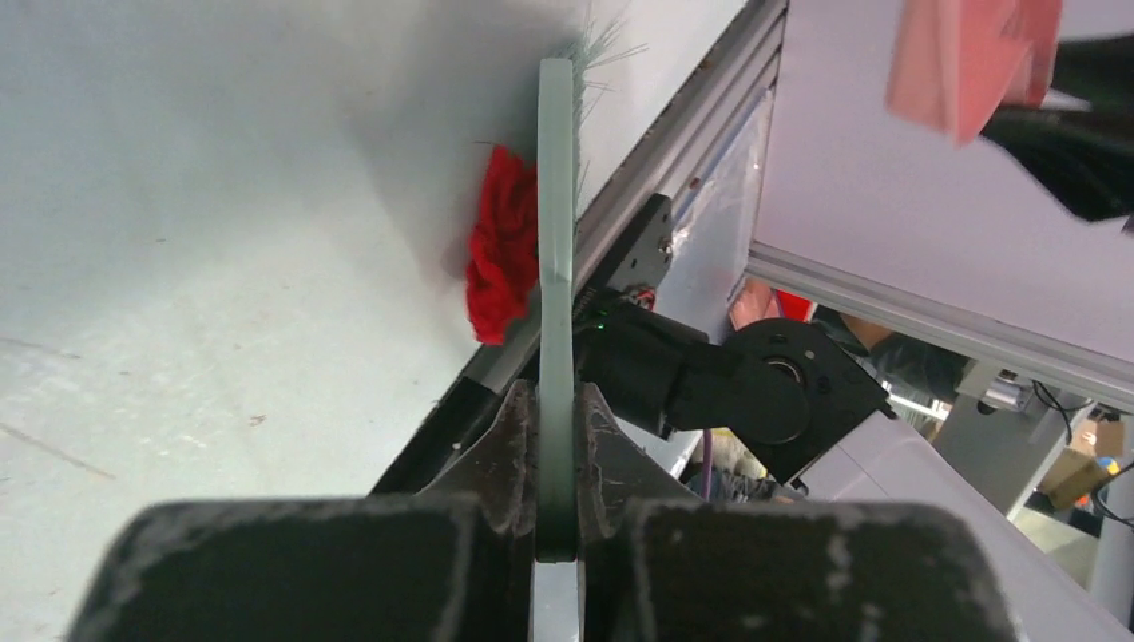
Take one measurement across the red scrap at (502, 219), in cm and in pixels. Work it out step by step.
True size: about 7.8 cm
Endpoints: (502, 147), (502, 341)
Size in the image = 341 - 147 = 194 px
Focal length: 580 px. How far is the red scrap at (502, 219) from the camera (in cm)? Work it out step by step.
Depth = focal length * true size / size in the image = 580 * 7.8 / 194 = 23.3 cm
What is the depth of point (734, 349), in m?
0.276
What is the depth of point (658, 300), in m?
0.430
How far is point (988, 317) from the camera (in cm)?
56.5
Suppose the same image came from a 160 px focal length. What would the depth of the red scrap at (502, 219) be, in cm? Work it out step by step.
Depth = focal length * true size / size in the image = 160 * 7.8 / 194 = 6.4 cm
